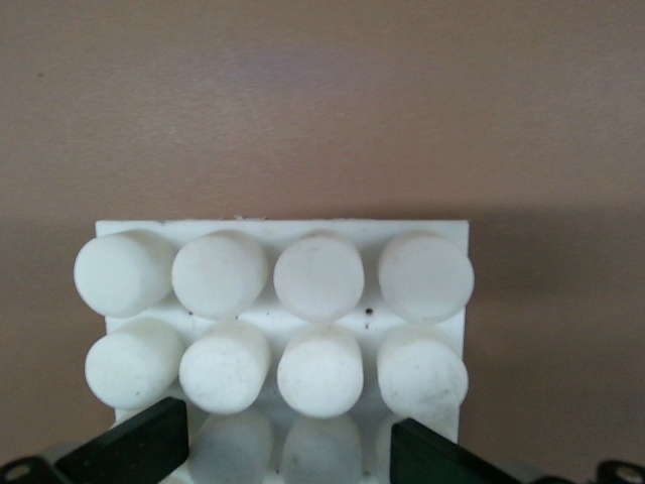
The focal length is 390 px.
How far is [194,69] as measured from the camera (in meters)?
0.134

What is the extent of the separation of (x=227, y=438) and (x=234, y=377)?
2.4 cm

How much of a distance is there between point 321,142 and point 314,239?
0.131 feet

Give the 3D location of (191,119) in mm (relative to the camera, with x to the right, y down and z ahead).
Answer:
(-47, -44, 137)

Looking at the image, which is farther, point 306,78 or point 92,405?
point 92,405

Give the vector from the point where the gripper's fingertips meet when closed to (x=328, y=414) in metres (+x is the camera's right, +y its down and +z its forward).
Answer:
(0.012, -0.007, -0.045)

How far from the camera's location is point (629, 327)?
136mm

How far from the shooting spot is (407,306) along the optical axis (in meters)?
0.114

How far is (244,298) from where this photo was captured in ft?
0.389

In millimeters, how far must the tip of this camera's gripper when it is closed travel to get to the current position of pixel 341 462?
46

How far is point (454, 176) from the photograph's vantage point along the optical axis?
13.3cm

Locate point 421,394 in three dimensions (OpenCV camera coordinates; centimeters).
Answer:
(2.9, 4.6, 11.7)

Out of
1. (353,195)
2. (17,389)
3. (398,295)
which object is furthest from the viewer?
(17,389)

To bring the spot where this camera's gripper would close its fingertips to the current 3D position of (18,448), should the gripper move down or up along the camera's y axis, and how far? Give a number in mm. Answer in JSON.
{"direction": "down", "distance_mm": 25}

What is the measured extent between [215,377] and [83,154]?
9.4cm

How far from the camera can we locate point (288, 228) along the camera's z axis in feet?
0.423

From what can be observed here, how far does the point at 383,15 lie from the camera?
0.417 feet

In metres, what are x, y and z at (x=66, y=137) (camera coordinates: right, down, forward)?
(-0.094, -0.039, 0.141)

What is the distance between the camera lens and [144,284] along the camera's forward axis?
0.120m

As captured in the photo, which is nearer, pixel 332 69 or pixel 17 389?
pixel 332 69

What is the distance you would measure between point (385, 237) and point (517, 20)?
8.2 centimetres

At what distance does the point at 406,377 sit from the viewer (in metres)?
0.117

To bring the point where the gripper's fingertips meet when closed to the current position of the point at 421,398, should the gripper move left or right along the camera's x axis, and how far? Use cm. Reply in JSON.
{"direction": "right", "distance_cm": 4.0}

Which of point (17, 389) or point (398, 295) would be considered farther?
point (17, 389)

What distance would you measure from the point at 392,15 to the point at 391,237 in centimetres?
7.3

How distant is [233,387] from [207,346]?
1.5cm

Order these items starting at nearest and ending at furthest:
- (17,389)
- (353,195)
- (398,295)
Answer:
(398,295)
(353,195)
(17,389)
